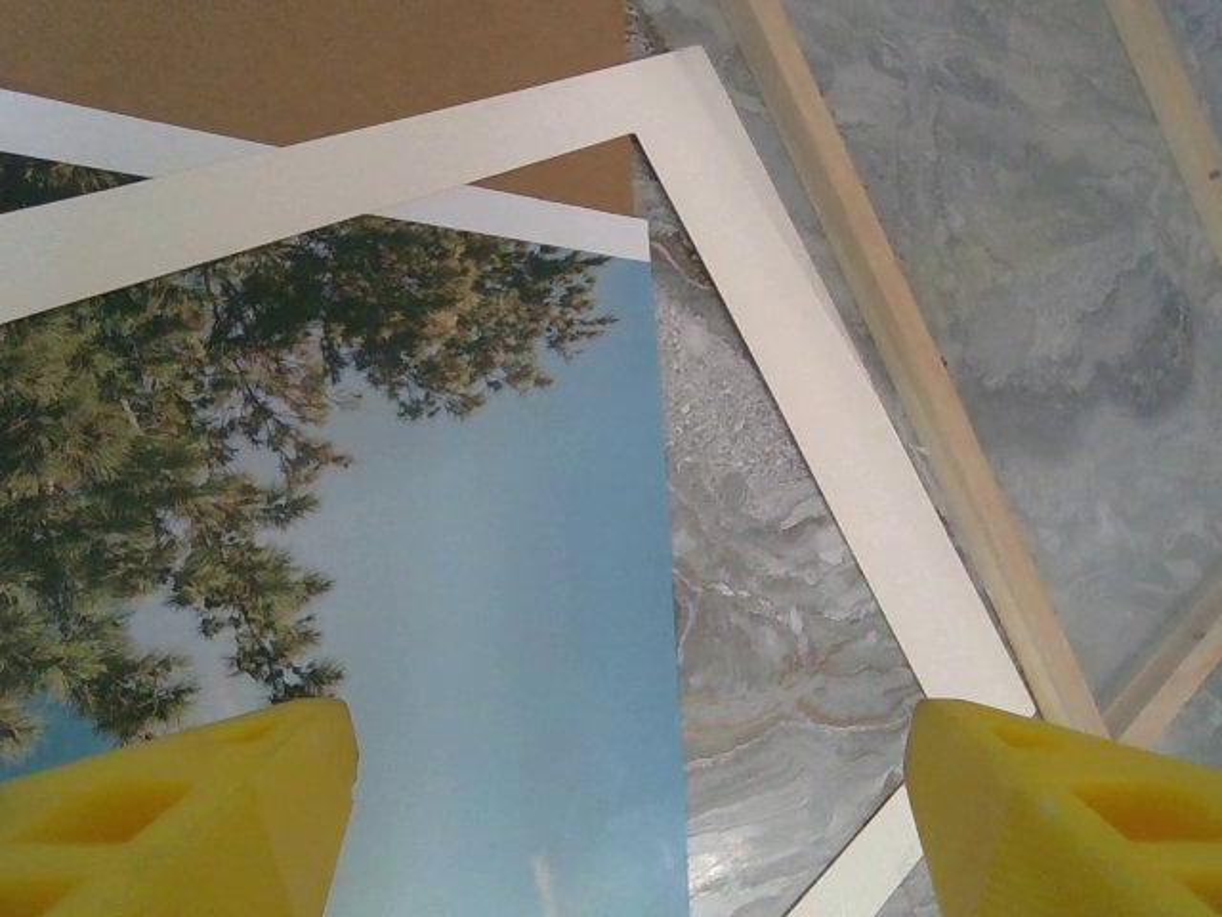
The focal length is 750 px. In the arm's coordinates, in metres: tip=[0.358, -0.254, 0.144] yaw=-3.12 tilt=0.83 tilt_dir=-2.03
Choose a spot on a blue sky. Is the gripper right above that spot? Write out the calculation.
Blue sky: pixel (493, 545)
Spot straight below the gripper: (419, 700)
Gap right in the picture ≈ 0.018 m
Gap up in the picture ≈ 0.043 m
Picture right, in the arm's axes = (cos(yaw), sin(yaw)) = (cos(-3.12), sin(-3.12)) = (-1.000, -0.022)
Picture up, in the arm's axes = (-sin(yaw), cos(yaw)) = (0.022, -1.000)
Move = gap right · picture right + gap up · picture up = 0.018 · (-1.000, -0.022) + 0.043 · (0.022, -1.000) = (-0.017, -0.043) m
Target = tip + move = (0.358, -0.254) + (-0.017, -0.043) = (0.341, -0.297) m
Distance to move = √((-0.017)² + (-0.043)²) = 0.046 m
Lined up (within 0.02 m)? 0.046 ≥ 0.02, so no
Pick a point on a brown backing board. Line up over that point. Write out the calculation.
Brown backing board: pixel (270, 71)
Spot straight below the gripper: (419, 700)
Gap right in the picture ≈ -0.058 m
Gap up in the picture ≈ 0.173 m
Picture right, in the arm's axes = (cos(yaw), sin(yaw)) = (cos(-3.12), sin(-3.12)) = (-1.000, -0.022)
Picture up, in the arm's axes = (-sin(yaw), cos(yaw)) = (0.022, -1.000)
Move = gap right · picture right + gap up · picture up = -0.058 · (-1.000, -0.022) + 0.173 · (0.022, -1.000) = (0.062, -0.172) m
Target = tip + move = (0.358, -0.254) + (0.062, -0.172) = (0.420, -0.426) m
Distance to move = √(0.062² + (-0.172)²) = 0.183 m
Already lined up (within 0.02 m)? 0.183 ≥ 0.02, so no
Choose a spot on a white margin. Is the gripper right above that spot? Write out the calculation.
White margin: pixel (86, 247)
Spot straight below the gripper: (419, 700)
Gap right in the picture ≈ -0.092 m
Gap up in the picture ≈ 0.108 m
Picture right, in the arm's axes = (cos(yaw), sin(yaw)) = (cos(-3.12), sin(-3.12)) = (-1.000, -0.022)
Picture up, in the arm's axes = (-sin(yaw), cos(yaw)) = (0.022, -1.000)
Move = gap right · picture right + gap up · picture up = -0.092 · (-1.000, -0.022) + 0.108 · (0.022, -1.000) = (0.094, -0.106) m
Target = tip + move = (0.358, -0.254) + (0.094, -0.106) = (0.452, -0.360) m
Distance to move = √(0.094² + (-0.106)²) = 0.142 m
Lined up (within 0.02 m)? 0.142 ≥ 0.02, so no
